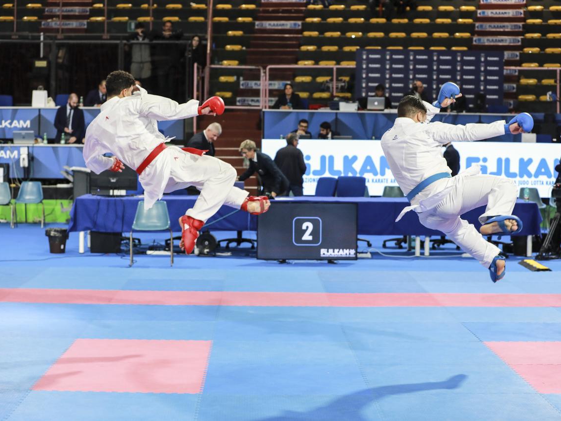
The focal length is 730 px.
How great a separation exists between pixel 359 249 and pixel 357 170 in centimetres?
317

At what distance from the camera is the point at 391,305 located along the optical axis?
29.3 ft

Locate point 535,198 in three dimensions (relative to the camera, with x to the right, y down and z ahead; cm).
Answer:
(510, -25, 1466)

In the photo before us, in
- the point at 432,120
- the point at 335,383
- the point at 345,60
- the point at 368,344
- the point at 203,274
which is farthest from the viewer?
the point at 345,60

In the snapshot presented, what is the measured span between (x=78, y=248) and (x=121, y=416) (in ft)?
28.2

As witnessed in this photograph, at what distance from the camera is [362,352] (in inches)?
272

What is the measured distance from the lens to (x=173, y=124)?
17.8m

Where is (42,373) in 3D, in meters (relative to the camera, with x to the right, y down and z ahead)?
(-2.00, 1.37, 6.15)

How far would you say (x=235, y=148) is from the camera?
60.5ft

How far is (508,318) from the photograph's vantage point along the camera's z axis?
829 centimetres

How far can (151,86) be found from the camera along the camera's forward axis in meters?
18.8

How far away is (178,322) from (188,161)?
203cm

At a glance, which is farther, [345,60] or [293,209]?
[345,60]

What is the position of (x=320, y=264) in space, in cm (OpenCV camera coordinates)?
(67, 89, 1208)

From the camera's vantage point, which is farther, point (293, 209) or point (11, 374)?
point (293, 209)

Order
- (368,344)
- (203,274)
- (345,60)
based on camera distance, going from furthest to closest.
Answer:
(345,60), (203,274), (368,344)

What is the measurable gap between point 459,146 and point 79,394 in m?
12.5

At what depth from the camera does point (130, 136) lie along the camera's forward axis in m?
6.77

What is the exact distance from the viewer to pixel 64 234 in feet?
41.4

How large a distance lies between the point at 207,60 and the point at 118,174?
7848mm

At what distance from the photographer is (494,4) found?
23692 millimetres

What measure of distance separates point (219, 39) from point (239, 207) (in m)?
16.8

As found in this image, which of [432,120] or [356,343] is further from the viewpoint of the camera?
[432,120]
